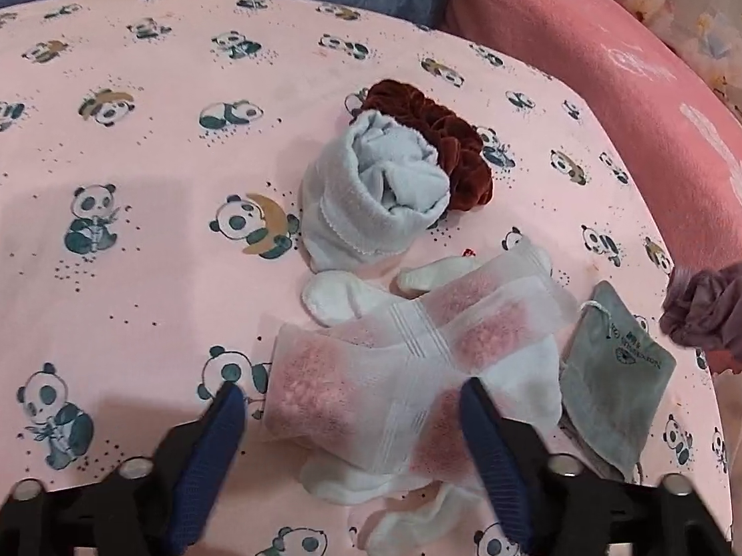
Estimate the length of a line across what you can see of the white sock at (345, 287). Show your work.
Actual span: about 2.0 cm
Edges: (338, 270), (358, 317)
Span in the image = sqrt((358 - 338)^2 + (317 - 270)^2) = 51 px
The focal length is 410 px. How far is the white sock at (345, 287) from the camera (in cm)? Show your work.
Depth = focal length * actual span / span in the image = 410 * 2.0 / 51 = 16.1 cm
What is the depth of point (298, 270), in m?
0.16
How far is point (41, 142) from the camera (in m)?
0.15
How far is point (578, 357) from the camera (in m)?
0.17
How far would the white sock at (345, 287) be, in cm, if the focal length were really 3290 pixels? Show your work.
Depth = focal length * actual span / span in the image = 3290 * 2.0 / 51 = 129.0 cm
